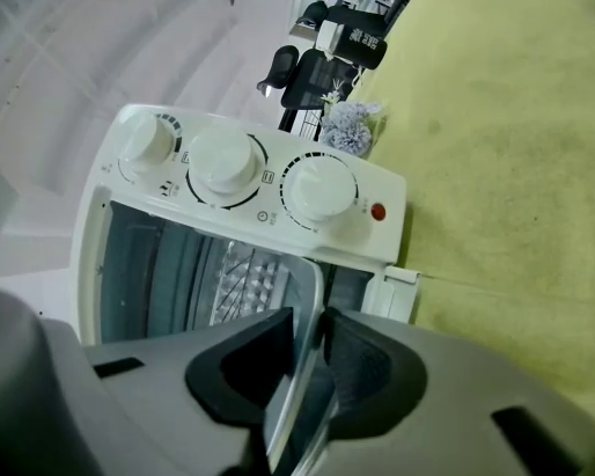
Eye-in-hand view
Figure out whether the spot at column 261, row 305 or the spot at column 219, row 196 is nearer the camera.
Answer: spot at column 219, row 196
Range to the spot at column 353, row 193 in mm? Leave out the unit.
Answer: 99
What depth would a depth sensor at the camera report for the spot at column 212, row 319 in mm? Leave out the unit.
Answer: 341
